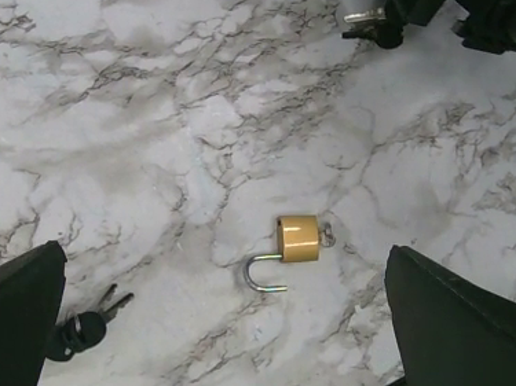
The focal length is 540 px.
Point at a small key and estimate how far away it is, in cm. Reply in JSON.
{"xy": [76, 335], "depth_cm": 33.8}
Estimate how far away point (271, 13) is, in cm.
44.4
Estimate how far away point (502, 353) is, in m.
0.084
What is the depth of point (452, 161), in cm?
51.1
